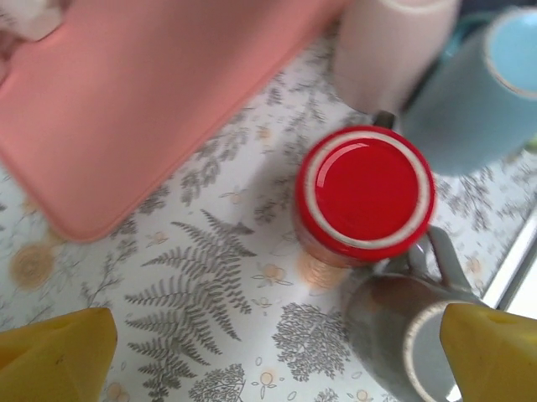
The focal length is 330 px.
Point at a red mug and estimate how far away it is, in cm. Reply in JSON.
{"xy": [364, 192], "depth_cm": 18.7}
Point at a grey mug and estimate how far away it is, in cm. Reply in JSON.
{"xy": [396, 306], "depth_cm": 17.8}
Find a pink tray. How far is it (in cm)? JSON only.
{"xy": [111, 100], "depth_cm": 30.7}
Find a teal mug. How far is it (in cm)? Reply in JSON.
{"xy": [471, 115], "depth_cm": 20.2}
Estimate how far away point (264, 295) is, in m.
0.261
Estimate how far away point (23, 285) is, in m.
0.279
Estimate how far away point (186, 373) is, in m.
0.254
